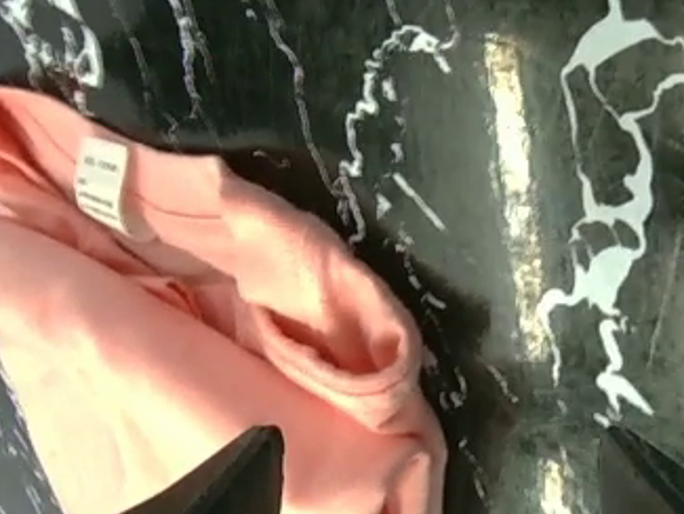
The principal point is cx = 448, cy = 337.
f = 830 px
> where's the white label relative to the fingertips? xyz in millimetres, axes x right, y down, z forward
(-109, -72, 111)
